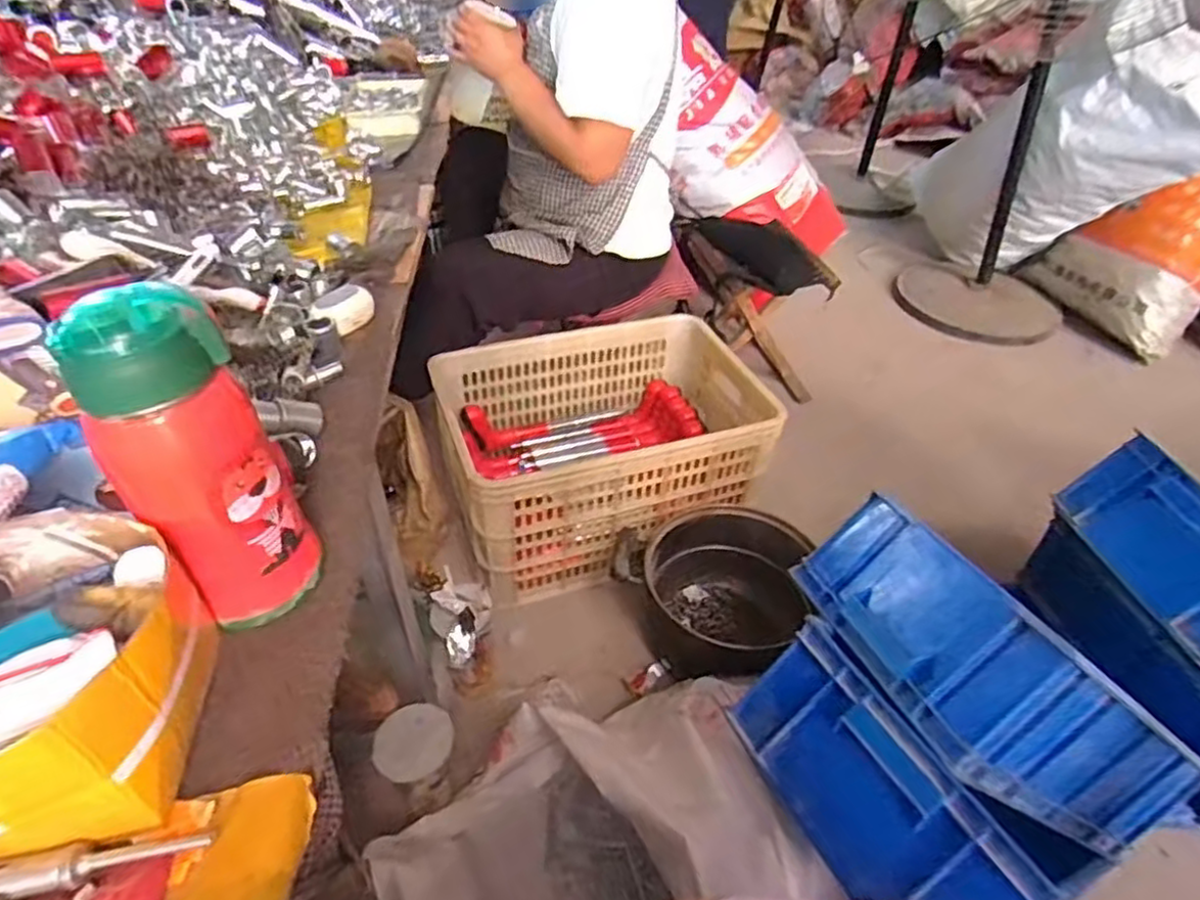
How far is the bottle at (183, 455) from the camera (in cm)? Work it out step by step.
Edges: (101, 290), (271, 621)
Physical span ≈ 20.9 cm
Span in pixels = √((271 - 101)² + (621 - 290)²) = 372 px
Focal length ≈ 700 px
Distance from the camera = focal length · physical span / span in pixels = 700 · 20.9 / 372 = 39.3 cm
